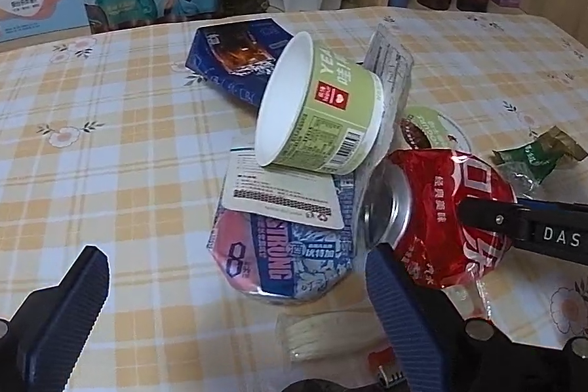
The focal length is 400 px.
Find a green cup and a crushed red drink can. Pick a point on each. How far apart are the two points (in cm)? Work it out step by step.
Green cup: at (322, 105), depth ≈ 21.3 cm
Crushed red drink can: at (413, 195), depth ≈ 21.9 cm
Gap in the image plane ≈ 7.7 cm
Depth gap = 21.9 - 21.3 = 0.6 cm
Straight-line distance = √(gap in the image plane² + depth gap²) = √(7.7² + 0.6²) = 7.7 cm
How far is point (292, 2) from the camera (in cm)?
58.9
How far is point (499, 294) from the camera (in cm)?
21.7
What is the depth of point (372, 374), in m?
0.188
